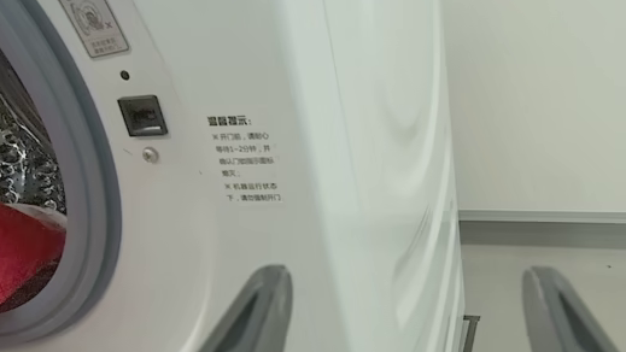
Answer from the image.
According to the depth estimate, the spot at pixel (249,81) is 10.9 inches from the camera.
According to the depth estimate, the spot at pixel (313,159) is 11.3 inches from the camera.
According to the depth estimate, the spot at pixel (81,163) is 13.6 inches from the camera.
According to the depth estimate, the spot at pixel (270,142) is 11.2 inches from the camera.
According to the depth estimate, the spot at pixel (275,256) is 12.2 inches from the camera.
